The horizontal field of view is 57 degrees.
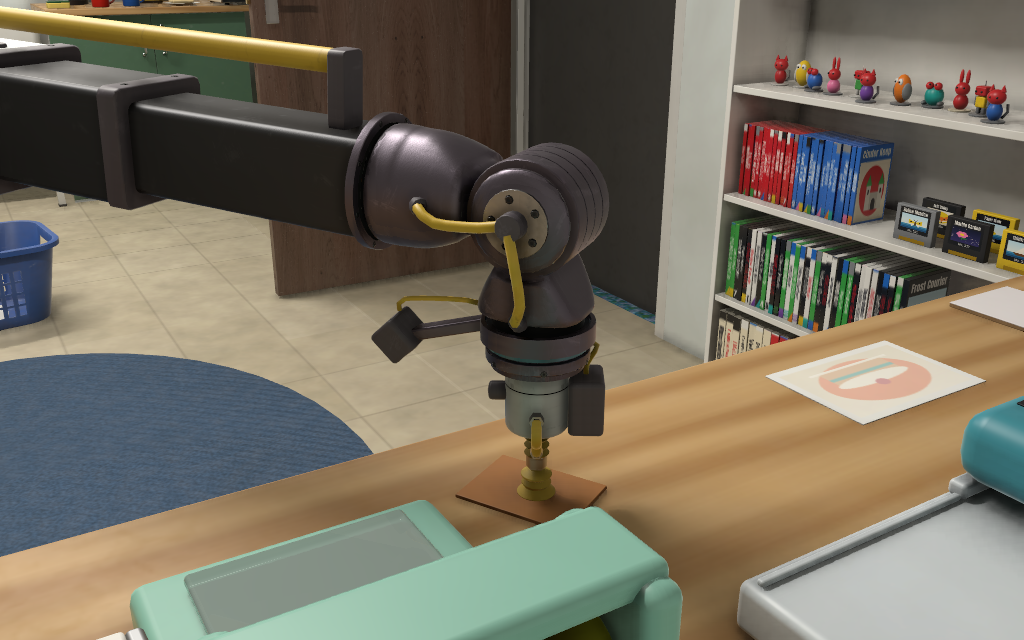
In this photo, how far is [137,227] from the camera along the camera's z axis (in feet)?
13.675

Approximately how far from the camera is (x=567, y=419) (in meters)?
0.579

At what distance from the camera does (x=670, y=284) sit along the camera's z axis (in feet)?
9.524

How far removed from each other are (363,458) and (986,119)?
1527 millimetres

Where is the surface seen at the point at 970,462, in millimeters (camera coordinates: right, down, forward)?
(263, 82, 538)

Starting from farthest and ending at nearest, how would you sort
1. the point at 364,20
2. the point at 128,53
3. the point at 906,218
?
the point at 128,53, the point at 364,20, the point at 906,218

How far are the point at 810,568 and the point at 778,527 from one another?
0.088m

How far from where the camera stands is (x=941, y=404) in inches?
28.78

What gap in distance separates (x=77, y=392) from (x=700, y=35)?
1993 millimetres

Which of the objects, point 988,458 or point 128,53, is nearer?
point 988,458

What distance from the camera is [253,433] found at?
2391mm

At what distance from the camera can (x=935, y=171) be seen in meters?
2.041

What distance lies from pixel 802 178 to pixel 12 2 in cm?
418.5

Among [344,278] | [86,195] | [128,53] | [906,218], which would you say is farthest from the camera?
[128,53]

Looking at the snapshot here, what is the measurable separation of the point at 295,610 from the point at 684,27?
2554 millimetres

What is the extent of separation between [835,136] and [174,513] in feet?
6.018

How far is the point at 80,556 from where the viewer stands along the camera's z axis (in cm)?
54.3

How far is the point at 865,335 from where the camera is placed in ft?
2.830

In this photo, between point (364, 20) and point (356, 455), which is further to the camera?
point (364, 20)

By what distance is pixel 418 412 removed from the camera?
2.506 metres

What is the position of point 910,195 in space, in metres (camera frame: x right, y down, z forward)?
(0.896, -0.280, 2.106)

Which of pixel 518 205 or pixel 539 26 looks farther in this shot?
pixel 539 26

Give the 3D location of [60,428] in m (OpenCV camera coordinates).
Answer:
(-1.162, 0.279, 2.411)
